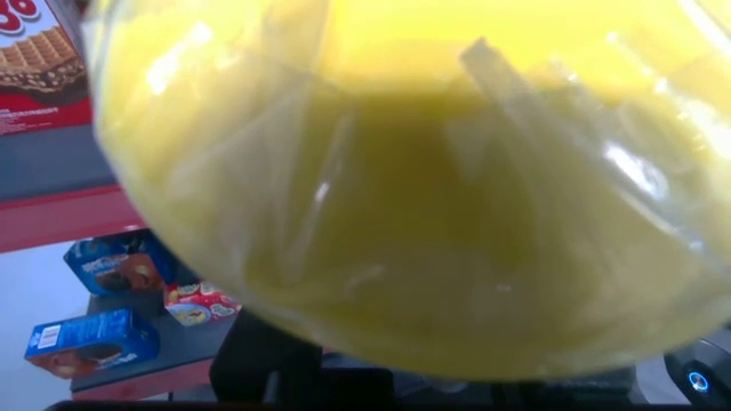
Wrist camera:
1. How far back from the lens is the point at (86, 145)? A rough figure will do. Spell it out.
Thirty-two centimetres
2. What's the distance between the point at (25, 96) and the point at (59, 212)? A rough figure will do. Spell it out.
Ten centimetres
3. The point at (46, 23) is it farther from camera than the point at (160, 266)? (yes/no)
No
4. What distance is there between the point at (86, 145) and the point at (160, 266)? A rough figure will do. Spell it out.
Thirty-three centimetres
